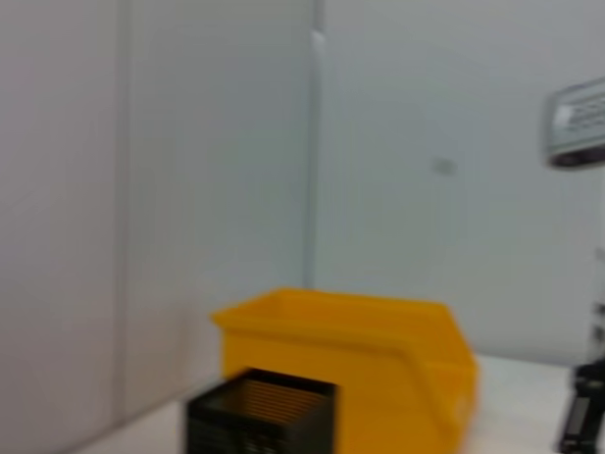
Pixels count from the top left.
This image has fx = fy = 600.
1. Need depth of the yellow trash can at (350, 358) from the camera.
48.7 cm.
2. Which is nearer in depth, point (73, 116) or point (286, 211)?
Point (73, 116).
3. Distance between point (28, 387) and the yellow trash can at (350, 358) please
26.4 cm.
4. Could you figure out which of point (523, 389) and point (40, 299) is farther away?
Point (523, 389).
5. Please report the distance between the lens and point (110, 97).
54.8 cm.
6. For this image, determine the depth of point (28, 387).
48.9 cm.
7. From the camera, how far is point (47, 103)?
48.8 cm.
